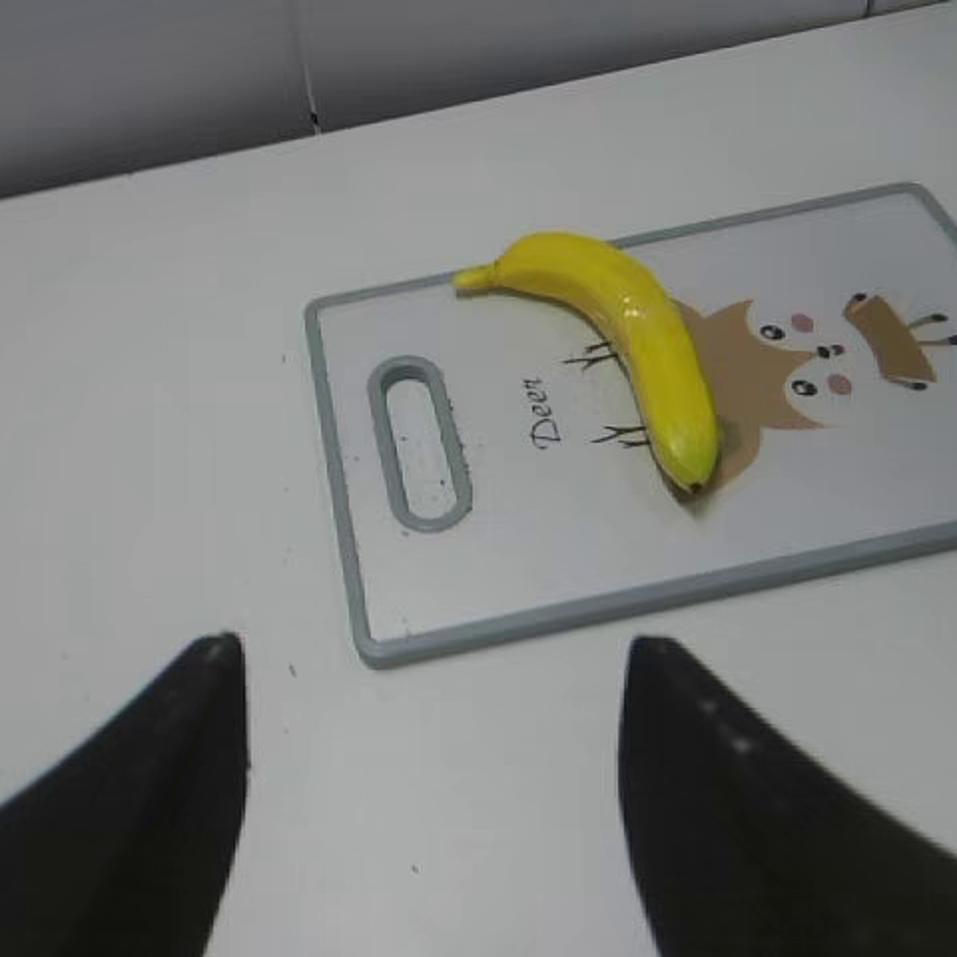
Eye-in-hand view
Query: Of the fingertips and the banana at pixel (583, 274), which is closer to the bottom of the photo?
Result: the fingertips
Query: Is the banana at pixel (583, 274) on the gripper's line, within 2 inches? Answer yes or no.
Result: no
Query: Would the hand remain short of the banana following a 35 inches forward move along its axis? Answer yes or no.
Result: no
